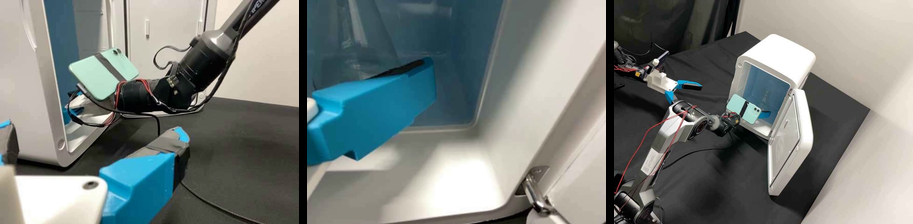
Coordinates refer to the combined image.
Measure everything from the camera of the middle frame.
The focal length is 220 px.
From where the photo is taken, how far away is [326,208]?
157 mm

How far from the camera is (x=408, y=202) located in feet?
0.546

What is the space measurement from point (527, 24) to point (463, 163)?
0.122 m

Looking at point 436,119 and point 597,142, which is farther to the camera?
point 436,119

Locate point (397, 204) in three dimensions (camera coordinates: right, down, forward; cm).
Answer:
(-4.4, 6.8, 16.4)

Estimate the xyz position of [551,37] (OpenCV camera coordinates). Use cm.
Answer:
(4.7, -3.7, 11.2)

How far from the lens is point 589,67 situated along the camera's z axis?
3.66 inches

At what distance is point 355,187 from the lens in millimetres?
171

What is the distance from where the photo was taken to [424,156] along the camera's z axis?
0.647ft

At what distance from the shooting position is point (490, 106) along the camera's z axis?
0.187 meters

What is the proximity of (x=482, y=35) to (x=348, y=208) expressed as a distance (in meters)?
0.174

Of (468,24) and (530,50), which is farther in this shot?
(468,24)

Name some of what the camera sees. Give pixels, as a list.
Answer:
- flask (354, 37)

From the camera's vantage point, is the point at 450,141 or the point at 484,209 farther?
the point at 450,141

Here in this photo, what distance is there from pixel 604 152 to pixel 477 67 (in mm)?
132

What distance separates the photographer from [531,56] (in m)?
0.129

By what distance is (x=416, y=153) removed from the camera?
19.9 cm

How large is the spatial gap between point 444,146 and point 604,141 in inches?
5.14
